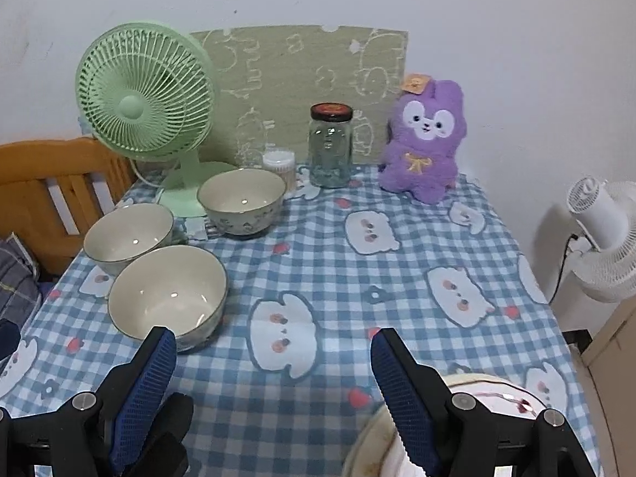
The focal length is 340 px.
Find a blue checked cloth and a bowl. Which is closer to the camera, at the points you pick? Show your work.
Blue checked cloth: pixel (282, 390), depth ≈ 30.7 cm
Bowl: pixel (243, 199), depth ≈ 51.5 cm
Comparison: 30.7 < 51.5
Closer: blue checked cloth
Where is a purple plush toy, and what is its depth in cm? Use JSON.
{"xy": [429, 128], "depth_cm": 49.3}
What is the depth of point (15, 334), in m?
0.13
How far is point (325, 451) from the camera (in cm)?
25.5
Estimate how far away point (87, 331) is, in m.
0.37
